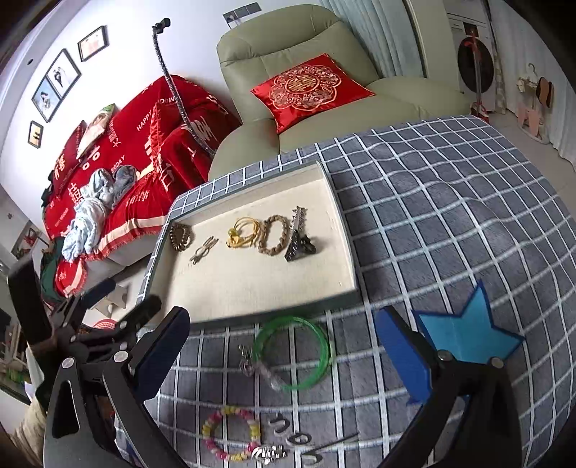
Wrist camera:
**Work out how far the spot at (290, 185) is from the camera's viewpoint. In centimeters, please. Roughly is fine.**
34 cm

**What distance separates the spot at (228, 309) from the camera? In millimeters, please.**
252 mm

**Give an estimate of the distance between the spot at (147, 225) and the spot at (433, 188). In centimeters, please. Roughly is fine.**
116 cm

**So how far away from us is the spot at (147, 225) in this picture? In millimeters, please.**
977 mm

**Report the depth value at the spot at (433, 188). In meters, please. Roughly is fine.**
0.23 m

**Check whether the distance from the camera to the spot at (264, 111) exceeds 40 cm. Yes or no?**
Yes

